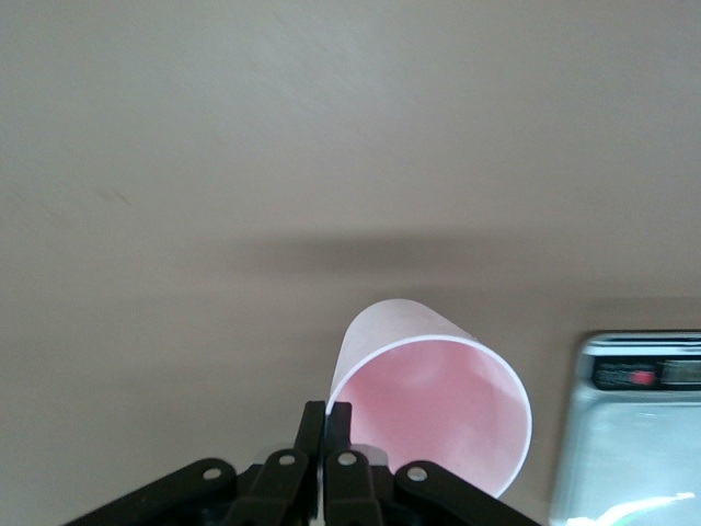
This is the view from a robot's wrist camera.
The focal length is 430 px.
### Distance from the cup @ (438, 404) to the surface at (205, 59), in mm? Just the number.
274

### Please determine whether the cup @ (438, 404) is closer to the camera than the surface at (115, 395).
yes

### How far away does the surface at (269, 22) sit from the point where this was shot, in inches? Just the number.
11.4

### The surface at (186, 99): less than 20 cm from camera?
no

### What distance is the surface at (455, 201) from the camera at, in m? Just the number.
0.329

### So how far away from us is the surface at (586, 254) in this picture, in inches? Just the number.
13.5

